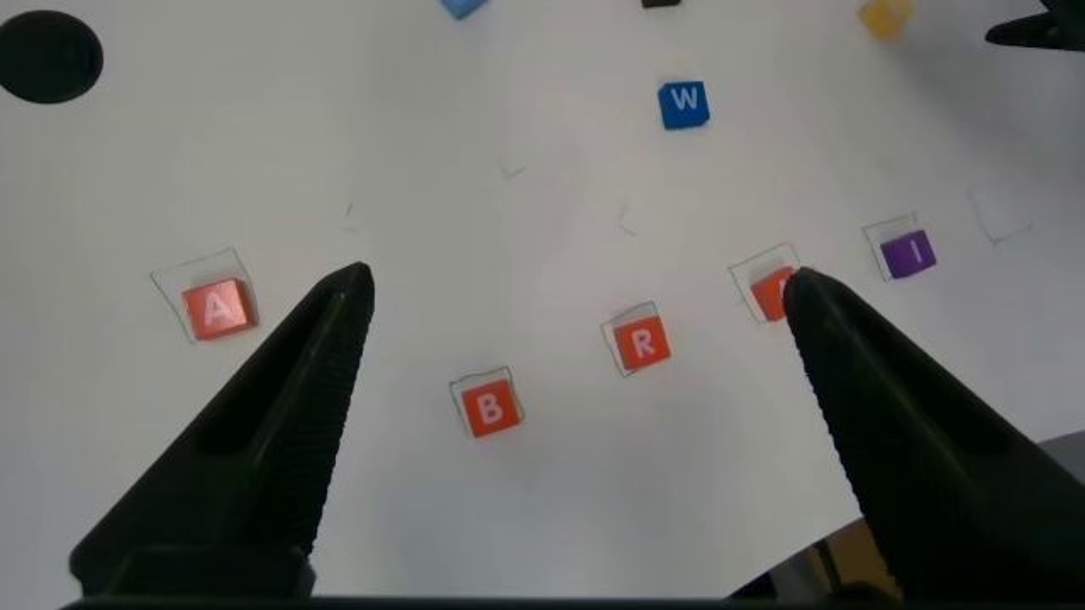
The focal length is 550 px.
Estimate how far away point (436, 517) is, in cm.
34.1
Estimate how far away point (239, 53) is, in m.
0.347
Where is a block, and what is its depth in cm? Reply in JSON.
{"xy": [216, 302], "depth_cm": 31.5}
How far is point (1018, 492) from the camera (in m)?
0.068
